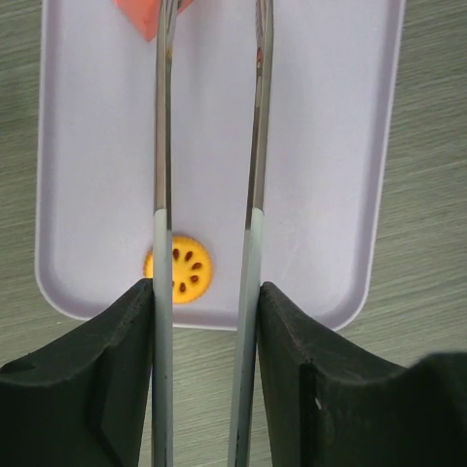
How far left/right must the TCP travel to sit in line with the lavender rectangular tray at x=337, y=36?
The horizontal offset in the image from the tool tip to the lavender rectangular tray is 0.085 metres to the right.
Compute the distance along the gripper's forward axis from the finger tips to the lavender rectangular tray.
The approach-axis offset between the TCP and the lavender rectangular tray is 0.193 metres.
